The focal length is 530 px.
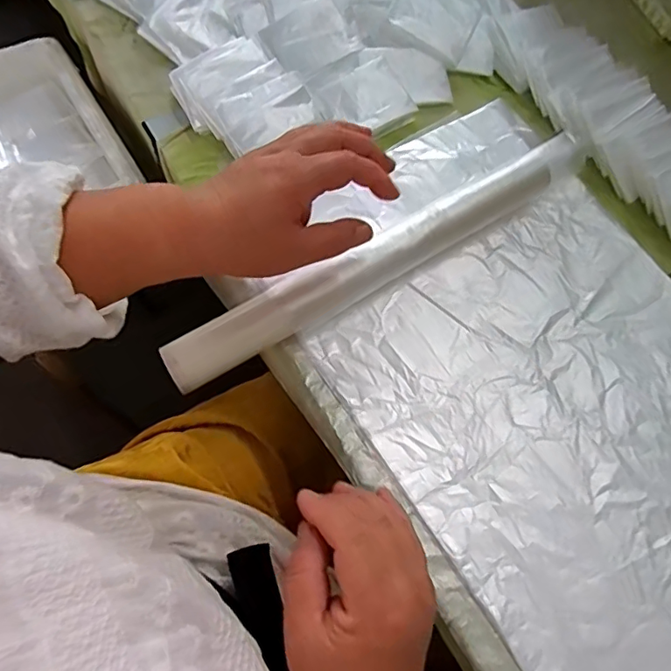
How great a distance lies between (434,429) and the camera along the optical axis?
1.363ft

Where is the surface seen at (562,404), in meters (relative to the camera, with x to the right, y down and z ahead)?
(0.184, 0.056, 0.424)

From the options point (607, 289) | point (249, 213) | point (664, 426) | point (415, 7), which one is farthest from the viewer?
point (415, 7)

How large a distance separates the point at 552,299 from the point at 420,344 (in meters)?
0.126

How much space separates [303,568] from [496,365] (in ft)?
0.740

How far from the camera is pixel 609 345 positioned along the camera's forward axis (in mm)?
444

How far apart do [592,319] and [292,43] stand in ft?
1.267

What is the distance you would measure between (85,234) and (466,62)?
0.428 meters

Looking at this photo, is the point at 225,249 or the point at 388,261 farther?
the point at 388,261

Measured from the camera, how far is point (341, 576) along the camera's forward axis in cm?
28.8

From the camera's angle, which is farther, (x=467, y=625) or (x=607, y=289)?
(x=607, y=289)

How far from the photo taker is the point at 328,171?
1.111ft

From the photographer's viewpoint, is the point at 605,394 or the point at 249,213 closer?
the point at 249,213

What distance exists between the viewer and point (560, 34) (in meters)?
0.538

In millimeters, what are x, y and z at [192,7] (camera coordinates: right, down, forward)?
(-145, -332, 534)

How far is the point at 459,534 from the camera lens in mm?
385

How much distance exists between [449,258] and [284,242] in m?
0.183

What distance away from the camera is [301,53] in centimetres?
51.6

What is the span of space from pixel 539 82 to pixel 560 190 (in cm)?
12.2

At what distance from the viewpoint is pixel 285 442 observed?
1.617ft

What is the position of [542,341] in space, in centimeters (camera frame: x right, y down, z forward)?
(17.5, 0.5, 44.2)

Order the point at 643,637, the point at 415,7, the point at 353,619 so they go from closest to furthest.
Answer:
the point at 353,619 → the point at 643,637 → the point at 415,7

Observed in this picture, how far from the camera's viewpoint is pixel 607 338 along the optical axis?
0.445 m
